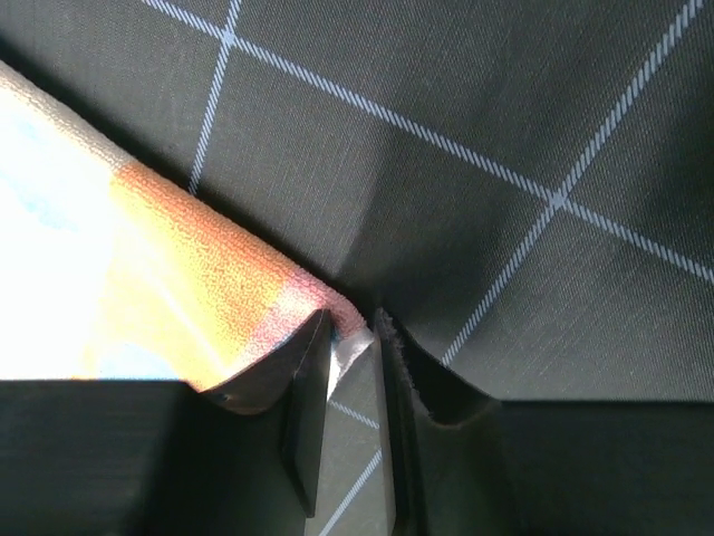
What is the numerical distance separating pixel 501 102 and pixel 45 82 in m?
0.149

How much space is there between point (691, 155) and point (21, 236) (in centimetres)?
22.4

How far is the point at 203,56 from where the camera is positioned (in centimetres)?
12.9

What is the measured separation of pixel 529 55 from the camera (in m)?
0.109

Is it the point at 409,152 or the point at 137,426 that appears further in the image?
the point at 409,152

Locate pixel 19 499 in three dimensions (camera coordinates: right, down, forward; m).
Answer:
(-0.023, 0.016, 0.029)

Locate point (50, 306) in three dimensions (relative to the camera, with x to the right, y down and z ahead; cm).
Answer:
(-12.9, 1.6, 18.1)

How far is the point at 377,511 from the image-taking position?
0.196m

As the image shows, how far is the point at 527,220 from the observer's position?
126 mm

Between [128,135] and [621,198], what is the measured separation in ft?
0.507

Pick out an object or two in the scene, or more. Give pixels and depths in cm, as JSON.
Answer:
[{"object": "towel", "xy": [135, 269], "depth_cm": 15.9}]

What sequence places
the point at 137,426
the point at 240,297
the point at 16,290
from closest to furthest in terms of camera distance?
the point at 137,426, the point at 240,297, the point at 16,290

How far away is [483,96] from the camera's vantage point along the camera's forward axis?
0.379ft

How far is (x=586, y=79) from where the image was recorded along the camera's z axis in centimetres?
10.8

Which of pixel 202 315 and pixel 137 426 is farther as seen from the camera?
pixel 202 315

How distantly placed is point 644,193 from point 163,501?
0.423 feet

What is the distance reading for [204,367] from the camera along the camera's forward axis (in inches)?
6.68

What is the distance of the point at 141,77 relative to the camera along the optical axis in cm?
13.7
